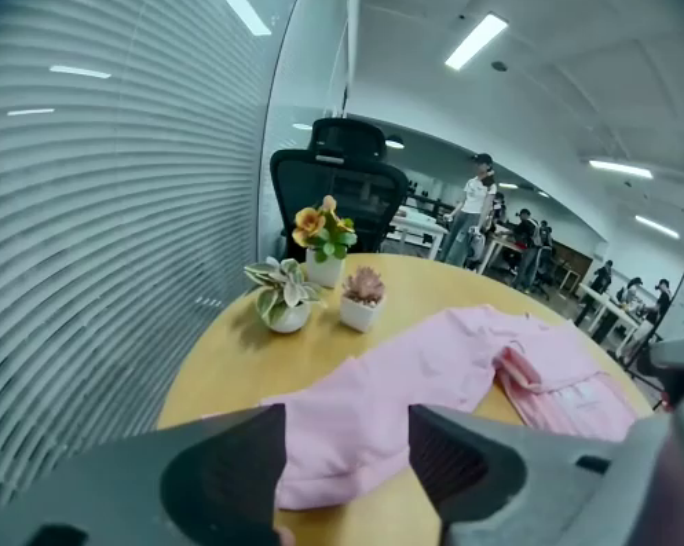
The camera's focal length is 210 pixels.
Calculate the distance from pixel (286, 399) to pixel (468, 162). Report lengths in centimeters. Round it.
540 centimeters
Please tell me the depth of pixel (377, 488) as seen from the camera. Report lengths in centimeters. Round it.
10 centimeters
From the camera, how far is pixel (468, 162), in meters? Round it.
3.97 meters
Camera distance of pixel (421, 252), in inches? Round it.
151 inches
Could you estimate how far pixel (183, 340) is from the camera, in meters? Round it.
0.44 meters
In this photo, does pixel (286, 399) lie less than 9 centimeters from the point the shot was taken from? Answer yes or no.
no
